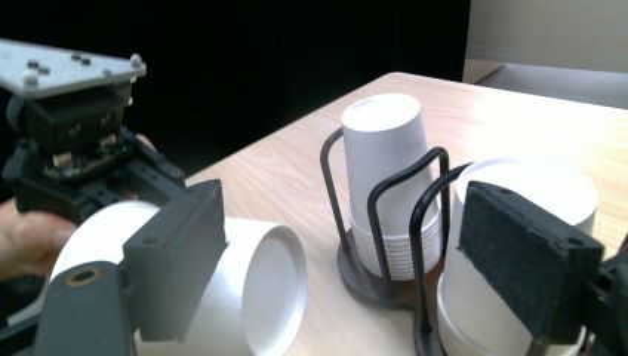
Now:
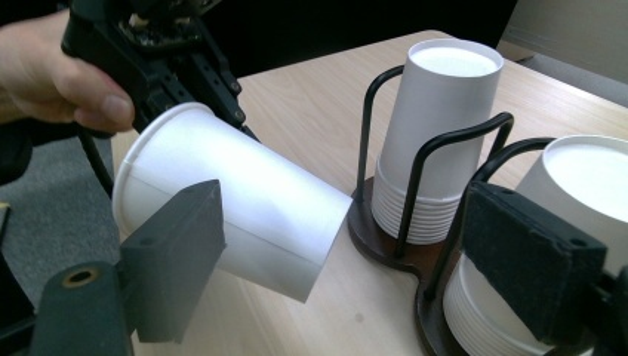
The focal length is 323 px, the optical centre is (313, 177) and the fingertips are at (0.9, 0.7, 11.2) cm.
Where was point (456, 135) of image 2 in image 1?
[397, 178]
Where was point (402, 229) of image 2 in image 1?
[382, 268]
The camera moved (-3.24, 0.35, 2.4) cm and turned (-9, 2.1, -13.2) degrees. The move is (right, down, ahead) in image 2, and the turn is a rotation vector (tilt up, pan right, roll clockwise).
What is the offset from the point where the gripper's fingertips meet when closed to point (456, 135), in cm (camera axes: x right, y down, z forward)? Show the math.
Same point in image 1: (397, 178)
Lens distortion: small
Corrected for the turn = (397, 178) rotated by (9, -2.1, 13.2) degrees = (388, 145)
Shift in x = 388 - 456 = -68 px
Pixels from centre = 388 - 313 = 75 px
Depth = (focal length × move right - pixels from centre × move ahead) / shift = (323 × (-3.24) - 75 × 2.4) / (-68) = (-1046.52 - 180) / (-68) = -1226.52 / (-68) = 18.0 cm
Right of the camera = (x - centre x) × depth / focal length = (456 - 313) × 18.0 / 323 = 8.0 cm
Down from the camera = (y - centre y) × depth / focal length = (135 - 177) × 18.0 / 323 = -2.3 cm
Offset = (right, down, depth) - fingertips = (8.0, -2.3, 18.0) - (0.9, 0.7, 11.2) = (7.1, -3.0, 6.8) cm
Between the fingers? no
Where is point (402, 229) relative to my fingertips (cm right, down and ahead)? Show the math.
Same point in image 1: (382, 268)
Lens distortion: small
Corrected for the turn = (382, 268) rotated by (9, -2.1, 13.2) degrees = (352, 227)
Shift in x = 352 - 402 = -50 px
Pixels from centre = 352 - 313 = 39 px
Depth = (focal length × move right - pixels from centre × move ahead) / shift = (323 × (-3.24) - 39 × 2.4) / (-50) = (-1046.52 - 93.6) / (-50) = -1140.12 / (-50) = 22.8 cm
Right of the camera = (x - centre x) × depth / focal length = (402 - 313) × 22.8 / 323 = 6.3 cm
Down from the camera = (y - centre y) × depth / focal length = (229 - 177) × 22.8 / 323 = 3.7 cm
Offset = (right, down, depth) - fingertips = (6.3, 3.7, 22.8) - (0.9, 0.7, 11.2) = (5.4, 3.0, 11.6) cm
Between the fingers? no
